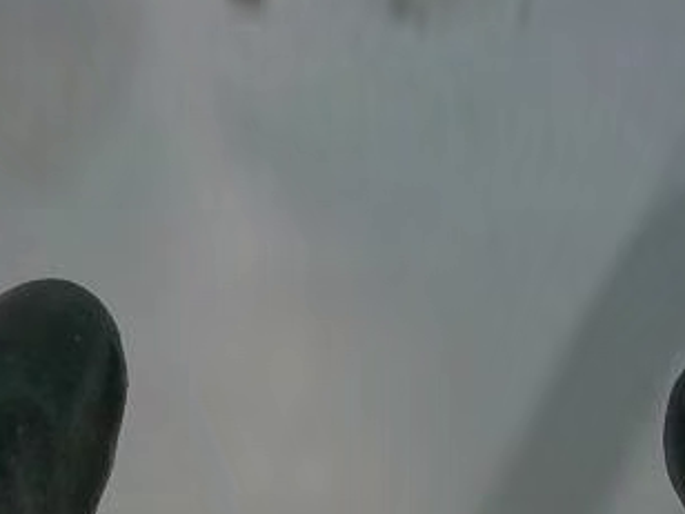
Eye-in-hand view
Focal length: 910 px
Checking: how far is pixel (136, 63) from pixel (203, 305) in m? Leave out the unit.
0.062

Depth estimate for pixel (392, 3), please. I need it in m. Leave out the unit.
0.202

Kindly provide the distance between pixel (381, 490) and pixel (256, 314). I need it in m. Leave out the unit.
0.076

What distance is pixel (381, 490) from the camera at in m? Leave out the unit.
0.270

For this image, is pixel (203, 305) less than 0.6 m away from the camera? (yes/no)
yes

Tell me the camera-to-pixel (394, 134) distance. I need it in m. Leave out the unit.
0.216

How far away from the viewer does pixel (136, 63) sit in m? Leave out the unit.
0.195

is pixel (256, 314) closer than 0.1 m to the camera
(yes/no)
no

